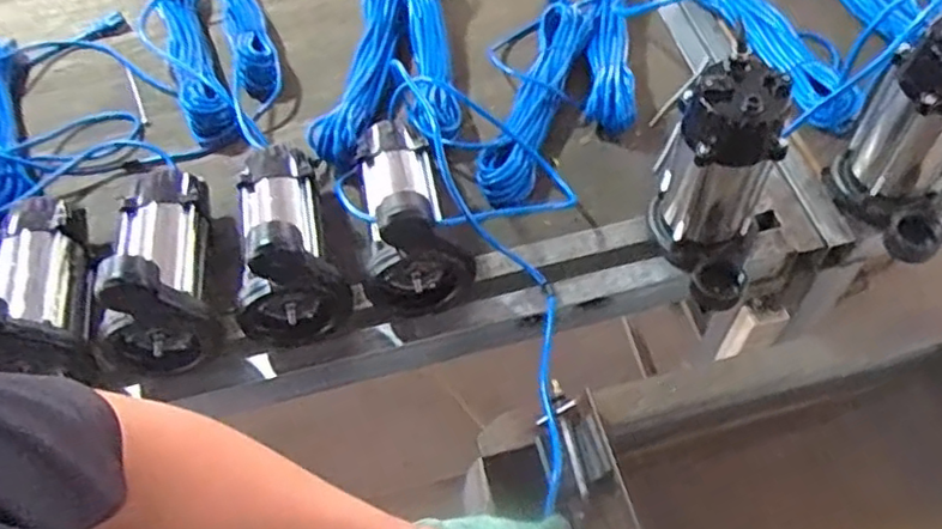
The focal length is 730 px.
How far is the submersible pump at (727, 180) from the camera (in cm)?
77.1
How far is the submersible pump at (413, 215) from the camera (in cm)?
84.4
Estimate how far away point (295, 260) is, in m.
0.770
